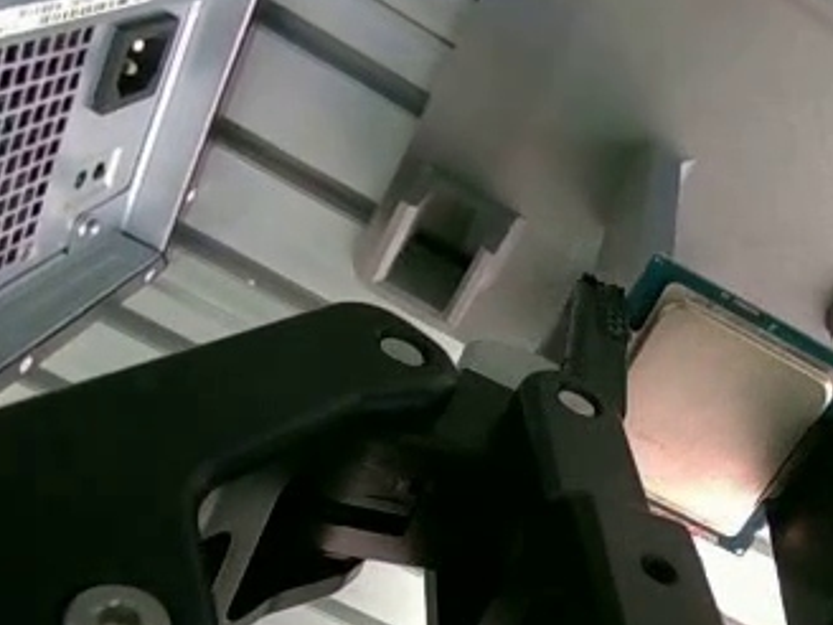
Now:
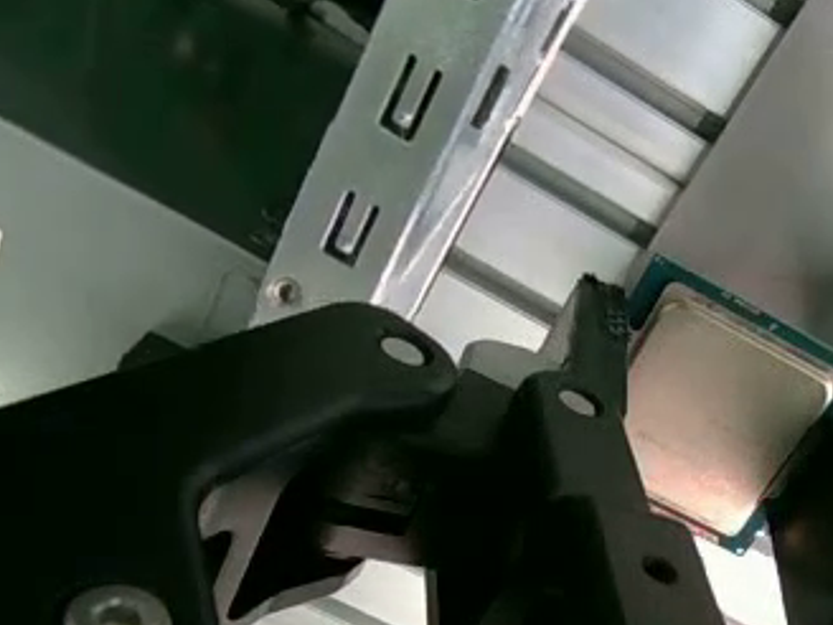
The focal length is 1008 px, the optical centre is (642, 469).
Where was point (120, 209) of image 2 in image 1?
out of view
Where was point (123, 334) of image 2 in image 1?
out of view
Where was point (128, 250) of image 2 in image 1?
out of view
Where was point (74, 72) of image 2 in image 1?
out of view
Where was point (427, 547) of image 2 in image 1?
on the gripper
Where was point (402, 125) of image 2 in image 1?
out of view
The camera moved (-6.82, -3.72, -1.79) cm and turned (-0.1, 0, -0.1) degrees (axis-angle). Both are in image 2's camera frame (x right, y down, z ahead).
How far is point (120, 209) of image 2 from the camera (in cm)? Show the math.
Same point in image 1: out of view, so can't triangulate
Depth by eye: about 16.6 cm
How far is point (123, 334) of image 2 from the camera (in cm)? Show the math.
Same point in image 1: out of view, so can't triangulate
Depth by eye: about 17.7 cm
